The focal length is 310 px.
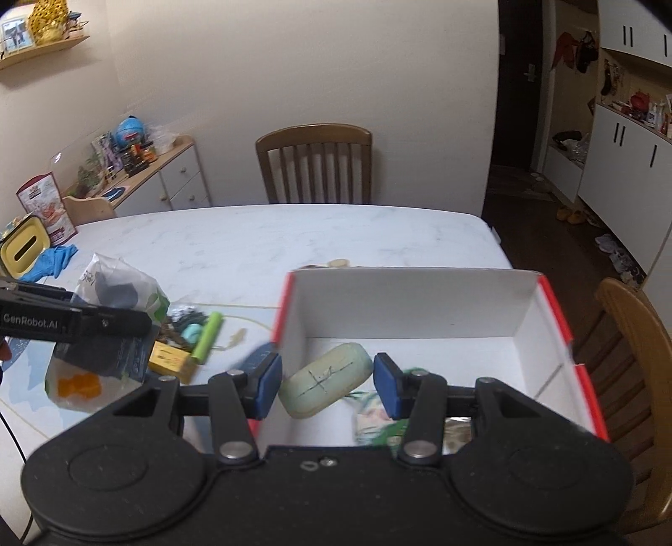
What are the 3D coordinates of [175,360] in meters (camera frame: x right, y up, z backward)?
(-0.188, -0.089, -0.342)

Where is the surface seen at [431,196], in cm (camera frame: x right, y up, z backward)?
(44.9, 40.0, -129.5)

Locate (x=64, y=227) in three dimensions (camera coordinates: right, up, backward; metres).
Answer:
(-0.804, 0.183, -0.683)

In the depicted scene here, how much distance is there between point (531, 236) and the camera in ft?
5.840

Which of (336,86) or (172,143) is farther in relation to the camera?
(172,143)

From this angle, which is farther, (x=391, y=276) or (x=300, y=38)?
(x=300, y=38)

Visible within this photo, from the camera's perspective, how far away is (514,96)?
2.038 meters

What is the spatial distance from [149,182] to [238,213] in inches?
21.81

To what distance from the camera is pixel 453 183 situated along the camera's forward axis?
1238mm

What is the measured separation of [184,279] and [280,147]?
81.4 centimetres

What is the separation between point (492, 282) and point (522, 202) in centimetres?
236.2

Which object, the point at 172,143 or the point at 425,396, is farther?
the point at 172,143

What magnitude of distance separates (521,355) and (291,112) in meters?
1.163

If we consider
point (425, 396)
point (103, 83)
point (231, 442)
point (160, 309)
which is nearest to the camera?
point (231, 442)

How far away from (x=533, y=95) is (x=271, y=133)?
2534mm

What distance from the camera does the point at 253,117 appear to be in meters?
1.120

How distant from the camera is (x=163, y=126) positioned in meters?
1.131

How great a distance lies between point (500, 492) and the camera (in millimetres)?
40

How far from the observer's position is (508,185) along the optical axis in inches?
89.03

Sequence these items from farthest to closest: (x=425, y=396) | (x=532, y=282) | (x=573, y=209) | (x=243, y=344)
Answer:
(x=573, y=209) > (x=243, y=344) > (x=532, y=282) > (x=425, y=396)

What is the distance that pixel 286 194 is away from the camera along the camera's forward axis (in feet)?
4.144

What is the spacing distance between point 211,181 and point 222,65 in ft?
1.810

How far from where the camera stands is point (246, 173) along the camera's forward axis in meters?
1.300
